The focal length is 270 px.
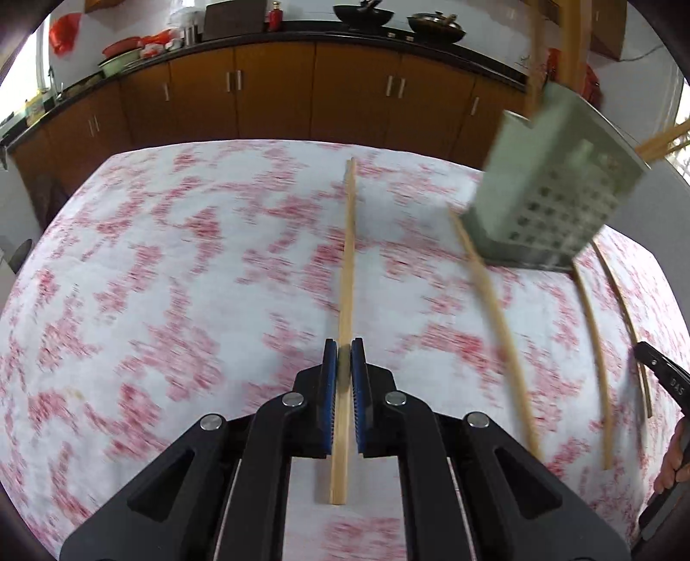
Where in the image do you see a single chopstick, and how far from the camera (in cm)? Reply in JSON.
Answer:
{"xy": [347, 276], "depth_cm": 15.8}

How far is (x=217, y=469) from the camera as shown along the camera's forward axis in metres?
0.048

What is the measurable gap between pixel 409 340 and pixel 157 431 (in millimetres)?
143

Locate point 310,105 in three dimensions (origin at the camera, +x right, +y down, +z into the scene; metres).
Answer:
(-0.161, -0.836, 1.065)

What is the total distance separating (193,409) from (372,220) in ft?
0.558

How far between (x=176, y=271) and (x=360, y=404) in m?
0.143

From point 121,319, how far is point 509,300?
0.262 m

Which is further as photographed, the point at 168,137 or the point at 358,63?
the point at 168,137

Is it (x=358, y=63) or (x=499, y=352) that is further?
(x=358, y=63)

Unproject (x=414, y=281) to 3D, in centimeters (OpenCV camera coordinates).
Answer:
(4.5, 0.0, 16.6)

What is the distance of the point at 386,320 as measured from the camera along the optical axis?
0.146 metres

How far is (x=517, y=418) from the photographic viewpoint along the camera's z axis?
0.114m

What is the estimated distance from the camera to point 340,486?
0.291ft

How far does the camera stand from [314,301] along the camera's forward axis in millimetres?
149

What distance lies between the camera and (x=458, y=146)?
1204mm

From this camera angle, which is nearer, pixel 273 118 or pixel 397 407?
pixel 397 407

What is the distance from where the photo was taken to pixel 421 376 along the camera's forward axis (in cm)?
12.8

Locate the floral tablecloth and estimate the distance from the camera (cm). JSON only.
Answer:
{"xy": [173, 302], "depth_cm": 13.5}

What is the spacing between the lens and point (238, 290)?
0.147m

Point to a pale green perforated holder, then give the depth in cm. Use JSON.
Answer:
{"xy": [556, 190], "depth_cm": 12.5}
